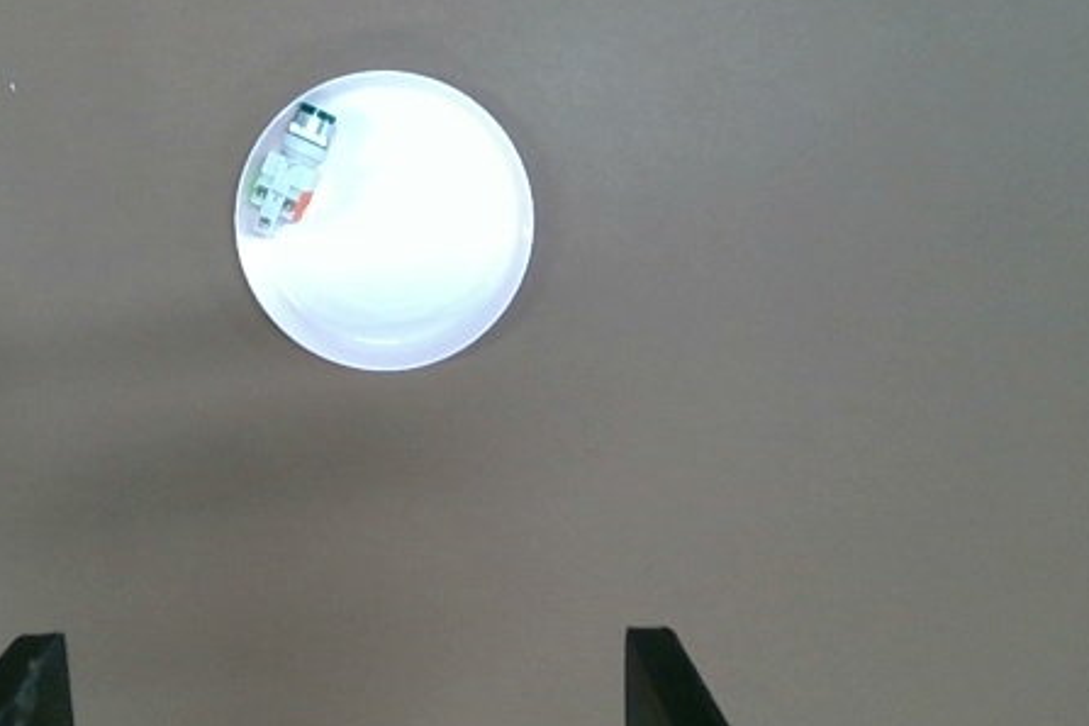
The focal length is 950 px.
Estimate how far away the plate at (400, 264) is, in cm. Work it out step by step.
Physical size ~ 18.3 cm
Edge pixels: (383, 71), (383, 369)
Apparent size = 369 - 71 = 298 px
Depth = focal length * physical size / apparent size = 950 * 18.3 / 298 = 58.3 cm
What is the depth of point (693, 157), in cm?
58.2
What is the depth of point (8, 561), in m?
0.64
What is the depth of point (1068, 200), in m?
0.58
